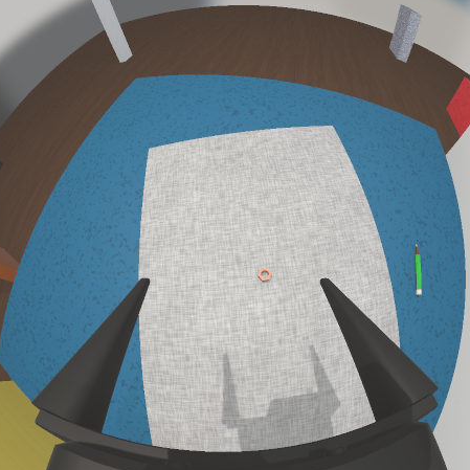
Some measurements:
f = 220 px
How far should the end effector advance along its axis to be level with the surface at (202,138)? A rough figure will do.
Around 14 inches forward.

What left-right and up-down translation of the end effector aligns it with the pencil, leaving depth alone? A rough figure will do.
Move 12 inches to the right and 4 inches down to align with the pencil.

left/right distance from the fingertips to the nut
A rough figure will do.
2 inches to the right to line up with the nut.

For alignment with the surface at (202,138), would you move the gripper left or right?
Left!

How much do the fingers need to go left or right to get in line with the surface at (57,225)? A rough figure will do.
Approximately 14 inches to the left.

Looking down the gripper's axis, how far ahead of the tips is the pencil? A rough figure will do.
4 inches or so.

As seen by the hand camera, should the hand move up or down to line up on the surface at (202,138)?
Nudge it up.

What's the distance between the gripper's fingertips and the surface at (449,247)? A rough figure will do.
About 17 inches.

